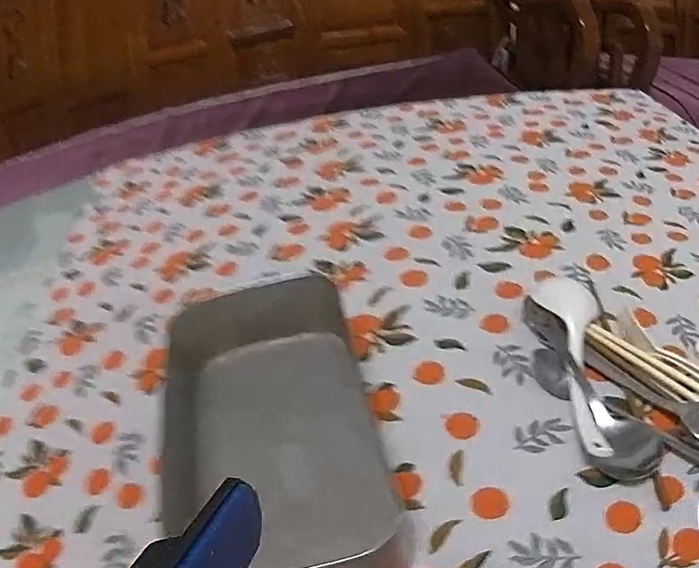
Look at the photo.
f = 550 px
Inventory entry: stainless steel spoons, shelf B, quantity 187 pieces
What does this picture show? It shows a table with a fruit-patterned cloth, holding an empty grey metal container and a pile of spoons and other utensils.
The spot at pixel (19, 455) and the spot at pixel (631, 469): which of them is farther from the lens? Reply in plain English. Out of the spot at pixel (19, 455) and the spot at pixel (631, 469), the one further from the camera is the spot at pixel (19, 455).
distance camera the empty metal tray @ (270, 425)
Measure in cm. Reply in plain English. Along the camera's viewing axis, the empty metal tray @ (270, 425) is 34.7 cm out.
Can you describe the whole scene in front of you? I'm looking down at a table covered with a white cloth printed with orange fruit and leaves. An empty rectangular metal container sits near a blue and black tip at the bottom edge, and a pile of spoons, chopstick-like sticks and other utensils lies to the right. Behind the table are purple fabric and brown carved wood.
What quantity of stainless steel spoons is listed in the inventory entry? 187 pieces
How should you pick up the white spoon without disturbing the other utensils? Grip it gently by its handle and lift it slowly straight up so the utensils beneath it don't shift.
Judging from the image, how far is the empty metal tray @ (270, 425) from the spot at pixel (186, 275) in cm? Reply in plain English. The real-world distance between the empty metal tray @ (270, 425) and the spot at pixel (186, 275) is approximately 20.9 cm.
